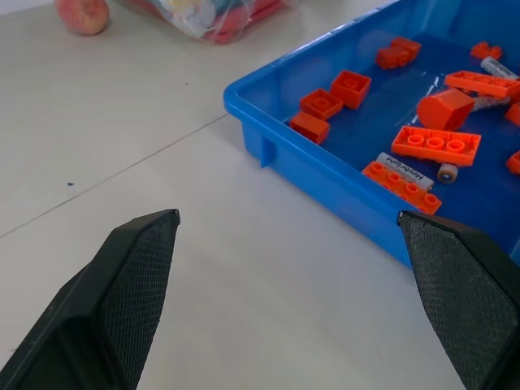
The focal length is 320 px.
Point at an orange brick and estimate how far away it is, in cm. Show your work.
Position in the image: (314, 129)
Endpoints: (292, 118), (327, 135)
Apparent size = √((327 - 292)² + (135 - 118)²) = 39 px
Actual size ≈ 3.4 cm
Distance from the camera = focal length × actual size / apparent size = 320 × 3.4 / 39 = 27.9 cm
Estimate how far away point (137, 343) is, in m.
0.070
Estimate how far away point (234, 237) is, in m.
0.227
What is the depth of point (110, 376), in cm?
6.2
